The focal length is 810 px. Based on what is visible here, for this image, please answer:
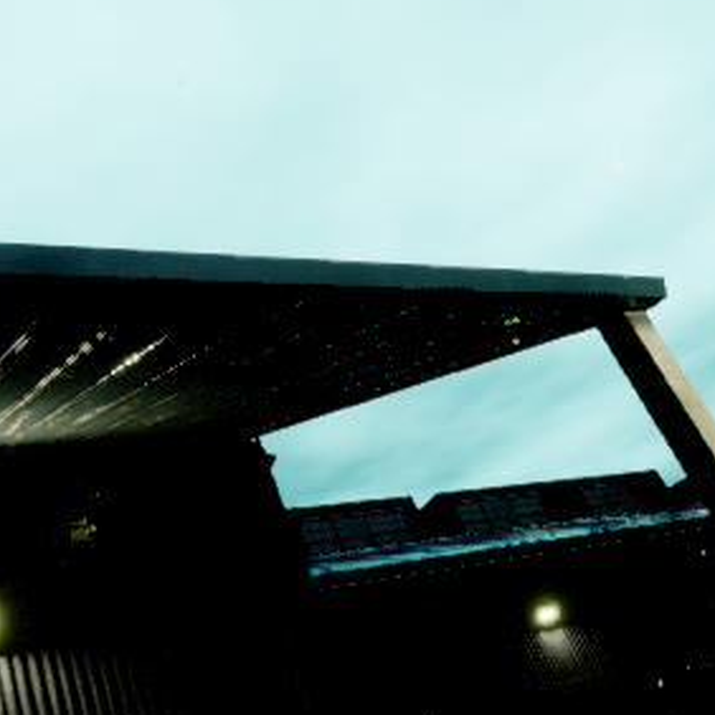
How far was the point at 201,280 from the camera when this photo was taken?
15.3 ft

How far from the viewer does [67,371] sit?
5.87 meters

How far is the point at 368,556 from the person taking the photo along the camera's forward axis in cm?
1550

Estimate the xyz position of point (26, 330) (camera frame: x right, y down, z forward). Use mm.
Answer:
(-1998, -184, 4692)

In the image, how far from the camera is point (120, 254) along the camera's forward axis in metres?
4.41

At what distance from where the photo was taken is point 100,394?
6901 mm

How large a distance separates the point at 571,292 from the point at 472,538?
12946 mm

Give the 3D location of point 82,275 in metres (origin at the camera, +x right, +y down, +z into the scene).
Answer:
(-1.47, -0.45, 4.22)

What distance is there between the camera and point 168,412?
27.5 feet

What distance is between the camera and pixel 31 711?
26.6 ft

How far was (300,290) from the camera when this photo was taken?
514 centimetres

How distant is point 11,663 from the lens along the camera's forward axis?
8.32m

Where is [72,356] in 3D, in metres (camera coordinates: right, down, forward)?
(-1.99, -0.03, 5.46)
